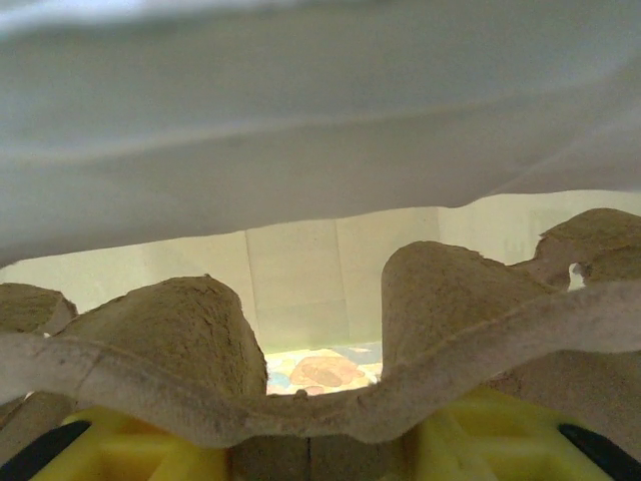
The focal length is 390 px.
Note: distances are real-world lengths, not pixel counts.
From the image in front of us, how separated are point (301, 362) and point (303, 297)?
0.05 m

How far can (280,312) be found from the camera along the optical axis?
0.936 feet

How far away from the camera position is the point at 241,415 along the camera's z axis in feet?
0.20

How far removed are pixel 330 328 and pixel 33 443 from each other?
0.23m

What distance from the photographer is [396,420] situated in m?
0.06

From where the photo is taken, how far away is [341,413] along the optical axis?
6.4cm

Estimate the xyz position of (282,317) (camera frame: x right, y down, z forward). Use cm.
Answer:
(-2.6, 5.5, 28.5)

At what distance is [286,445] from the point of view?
6.6 centimetres

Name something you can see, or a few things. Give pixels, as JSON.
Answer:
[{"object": "pulp cup carrier", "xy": [180, 331]}]

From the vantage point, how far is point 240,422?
0.06 meters

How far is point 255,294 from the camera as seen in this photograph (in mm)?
285

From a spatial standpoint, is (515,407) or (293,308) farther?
(293,308)

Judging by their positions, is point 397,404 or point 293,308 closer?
point 397,404

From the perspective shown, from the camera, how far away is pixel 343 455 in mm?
66

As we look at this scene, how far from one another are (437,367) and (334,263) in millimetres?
222

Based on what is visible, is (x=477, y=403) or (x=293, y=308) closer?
(x=477, y=403)

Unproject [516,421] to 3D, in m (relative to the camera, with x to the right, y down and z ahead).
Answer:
(0.034, 0.031, 0.067)

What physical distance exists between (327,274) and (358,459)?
0.22m
